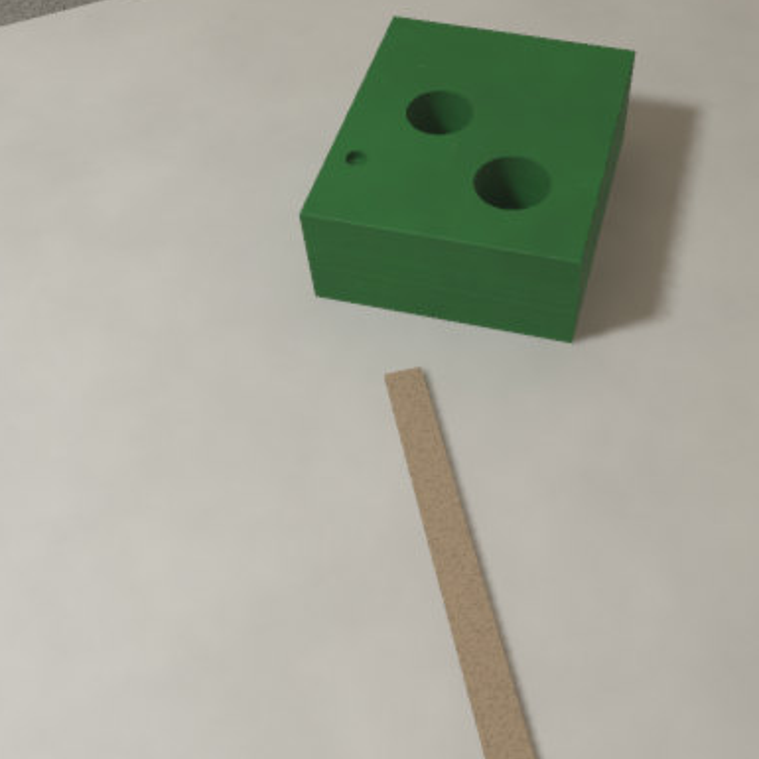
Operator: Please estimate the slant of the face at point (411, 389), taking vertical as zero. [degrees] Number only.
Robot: 90
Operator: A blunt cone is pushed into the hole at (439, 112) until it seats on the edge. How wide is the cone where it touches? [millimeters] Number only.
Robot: 30
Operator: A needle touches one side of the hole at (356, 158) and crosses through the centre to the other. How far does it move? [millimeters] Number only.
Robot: 10
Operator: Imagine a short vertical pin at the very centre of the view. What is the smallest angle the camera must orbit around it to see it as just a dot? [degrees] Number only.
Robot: 38
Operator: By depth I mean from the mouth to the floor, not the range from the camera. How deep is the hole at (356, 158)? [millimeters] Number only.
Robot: 4
